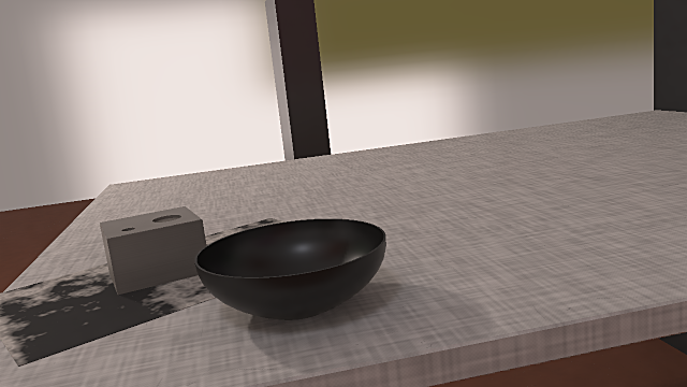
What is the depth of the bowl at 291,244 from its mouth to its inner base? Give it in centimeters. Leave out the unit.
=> 5.4
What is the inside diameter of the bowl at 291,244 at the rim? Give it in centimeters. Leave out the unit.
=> 16.0
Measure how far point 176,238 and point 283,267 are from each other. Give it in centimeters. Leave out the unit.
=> 12.6
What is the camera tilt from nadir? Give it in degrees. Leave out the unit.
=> 78
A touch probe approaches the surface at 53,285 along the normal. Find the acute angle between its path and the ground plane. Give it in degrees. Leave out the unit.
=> 90
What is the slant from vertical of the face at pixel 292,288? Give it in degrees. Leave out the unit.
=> 13
